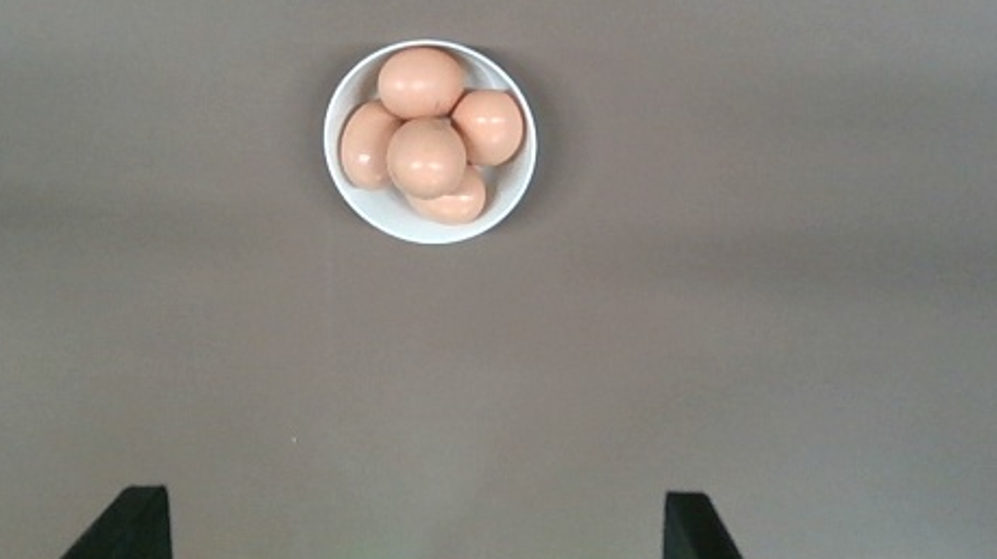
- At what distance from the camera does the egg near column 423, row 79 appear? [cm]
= 45.7
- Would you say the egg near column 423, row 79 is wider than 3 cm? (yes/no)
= Yes
